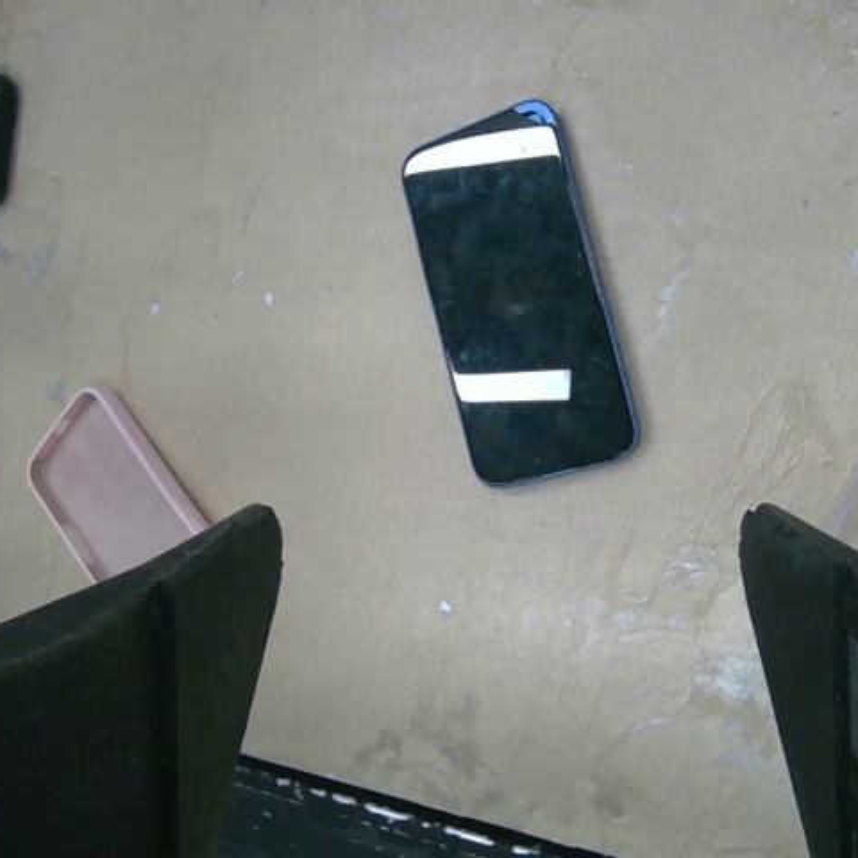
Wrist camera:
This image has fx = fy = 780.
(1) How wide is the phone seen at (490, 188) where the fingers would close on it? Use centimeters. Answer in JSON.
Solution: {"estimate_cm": 7.0}
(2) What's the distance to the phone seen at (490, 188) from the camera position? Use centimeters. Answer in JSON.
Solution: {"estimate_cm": 31.2}
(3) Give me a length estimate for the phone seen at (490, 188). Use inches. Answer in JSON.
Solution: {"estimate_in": 5.7}
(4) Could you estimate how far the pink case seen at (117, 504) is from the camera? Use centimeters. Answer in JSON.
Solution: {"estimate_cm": 41.0}
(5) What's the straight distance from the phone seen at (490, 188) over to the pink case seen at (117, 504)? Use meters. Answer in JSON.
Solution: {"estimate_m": 0.262}
